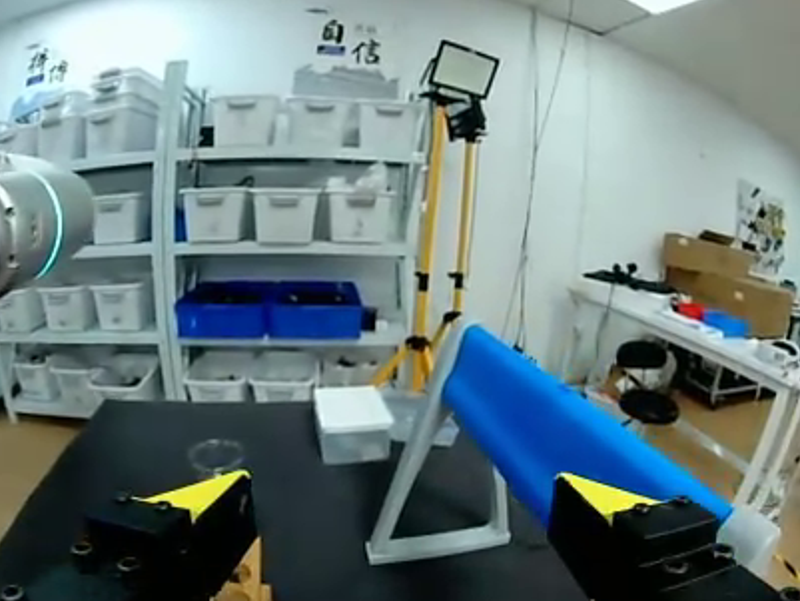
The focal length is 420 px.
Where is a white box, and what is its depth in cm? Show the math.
Pixel: (354, 422)
Edge pixels: (318, 428), (391, 421)
Size in the image = sqrt((391 - 318)**2 + (428 - 421)**2) = 73 px
Real size ~ 10.5 cm
Distance from the camera = focal length * real size / size in the image = 420 * 10.5 / 73 = 60.4 cm
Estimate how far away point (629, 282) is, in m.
2.055
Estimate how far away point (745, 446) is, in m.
1.923
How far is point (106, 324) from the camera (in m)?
1.671
